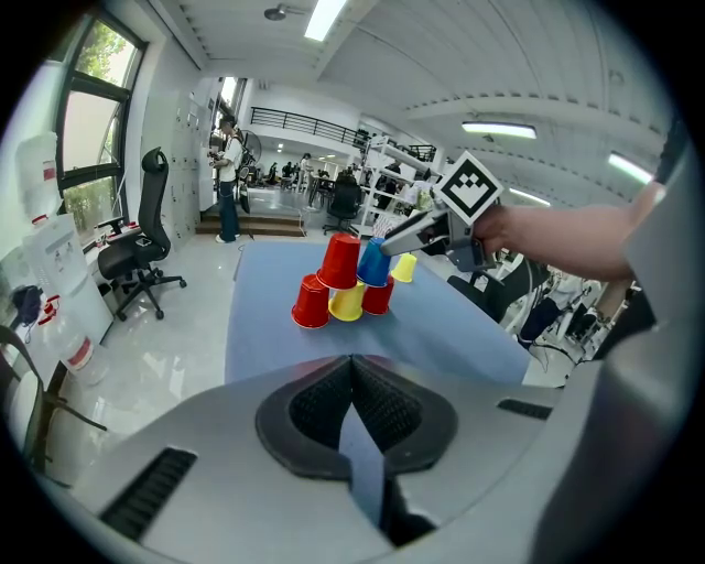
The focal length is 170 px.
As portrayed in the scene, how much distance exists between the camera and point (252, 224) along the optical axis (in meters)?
2.43

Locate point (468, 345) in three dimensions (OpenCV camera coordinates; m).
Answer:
(0.284, 0.166, 0.333)

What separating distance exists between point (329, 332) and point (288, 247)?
1.203 ft

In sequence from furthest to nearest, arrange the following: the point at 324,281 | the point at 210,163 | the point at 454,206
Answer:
the point at 210,163 > the point at 324,281 > the point at 454,206

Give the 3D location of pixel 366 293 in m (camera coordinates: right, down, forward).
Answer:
(0.036, 0.038, 0.365)

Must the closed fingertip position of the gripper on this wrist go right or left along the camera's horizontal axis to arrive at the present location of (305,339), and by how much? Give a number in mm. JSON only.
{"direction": "left", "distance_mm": 83}

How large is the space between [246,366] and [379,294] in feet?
0.90

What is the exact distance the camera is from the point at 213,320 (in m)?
1.01

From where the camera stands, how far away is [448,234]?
0.698ft

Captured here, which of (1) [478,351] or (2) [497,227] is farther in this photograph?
(1) [478,351]

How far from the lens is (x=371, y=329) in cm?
32.1

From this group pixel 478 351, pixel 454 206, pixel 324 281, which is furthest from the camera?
pixel 478 351

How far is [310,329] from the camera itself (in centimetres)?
28.5

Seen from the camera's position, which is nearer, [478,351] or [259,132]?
[478,351]

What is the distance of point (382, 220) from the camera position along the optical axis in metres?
2.58

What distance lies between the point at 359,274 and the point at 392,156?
11.958 feet

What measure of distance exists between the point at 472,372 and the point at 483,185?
336 millimetres

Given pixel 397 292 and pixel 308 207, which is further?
pixel 308 207

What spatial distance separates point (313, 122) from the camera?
560.4cm

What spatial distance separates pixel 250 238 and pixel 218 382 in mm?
2039

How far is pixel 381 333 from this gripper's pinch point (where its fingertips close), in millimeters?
225

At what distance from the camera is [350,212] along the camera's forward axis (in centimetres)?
326.1

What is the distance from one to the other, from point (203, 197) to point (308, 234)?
74.86 inches

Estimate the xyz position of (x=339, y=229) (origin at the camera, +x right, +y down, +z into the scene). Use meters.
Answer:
(-0.210, -0.961, 3.341)

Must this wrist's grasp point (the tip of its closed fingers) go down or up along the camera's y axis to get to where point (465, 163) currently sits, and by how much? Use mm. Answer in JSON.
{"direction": "up", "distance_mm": 187}

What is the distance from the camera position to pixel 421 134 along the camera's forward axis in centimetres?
315.1

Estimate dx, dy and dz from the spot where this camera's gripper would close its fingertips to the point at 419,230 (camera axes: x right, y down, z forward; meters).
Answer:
(0.091, -0.119, 0.114)
